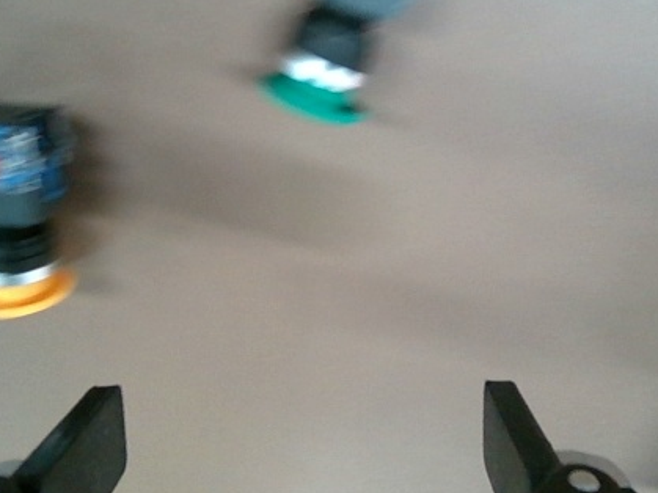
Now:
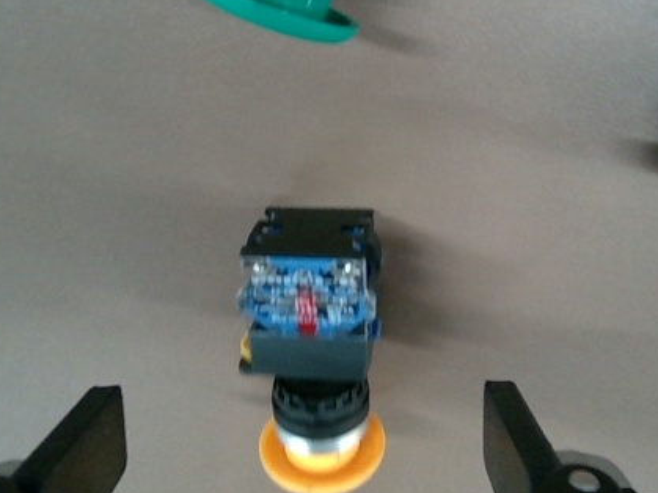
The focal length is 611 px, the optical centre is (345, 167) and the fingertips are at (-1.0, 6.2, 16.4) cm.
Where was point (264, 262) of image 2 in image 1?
out of view
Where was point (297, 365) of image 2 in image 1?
out of view
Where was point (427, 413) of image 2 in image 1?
[116, 273]
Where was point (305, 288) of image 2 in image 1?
out of view
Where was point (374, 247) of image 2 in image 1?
[52, 131]
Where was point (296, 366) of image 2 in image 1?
out of view
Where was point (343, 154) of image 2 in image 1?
[31, 62]
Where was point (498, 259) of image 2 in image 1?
[156, 151]
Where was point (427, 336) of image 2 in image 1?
[112, 211]
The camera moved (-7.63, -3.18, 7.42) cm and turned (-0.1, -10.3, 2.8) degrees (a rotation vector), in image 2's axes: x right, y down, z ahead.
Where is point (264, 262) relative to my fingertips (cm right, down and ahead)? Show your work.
Match in image 1: out of view, so can't triangulate
Estimated depth ≈ 15.6 cm
Right of the camera = (x − centre x) × depth / focal length = (264 − 345) × 15.6 / 611 = -2.1 cm
Down from the camera = (y − centre y) × depth / focal length = (262 − 167) × 15.6 / 611 = 2.4 cm
Offset = (right, down, depth) − fingertips = (-2.1, 2.4, 15.6) − (-1.0, 6.2, 16.4) = (-1.1, -3.8, -0.8) cm
Is that point where the fingertips would close? no
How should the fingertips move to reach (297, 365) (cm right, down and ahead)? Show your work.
Match in image 1: out of view, so can't triangulate
Estimated depth ≈ 16.6 cm
Right of the camera = (x − centre x) × depth / focal length = (297 − 345) × 16.6 / 611 = -1.3 cm
Down from the camera = (y − centre y) × depth / focal length = (365 − 167) × 16.6 / 611 = 5.4 cm
Offset = (right, down, depth) − fingertips = (-1.3, 5.4, 16.6) − (-1.0, 6.2, 16.4) = (-0.3, -0.8, 0.2) cm
Is that point where the fingertips would close? yes
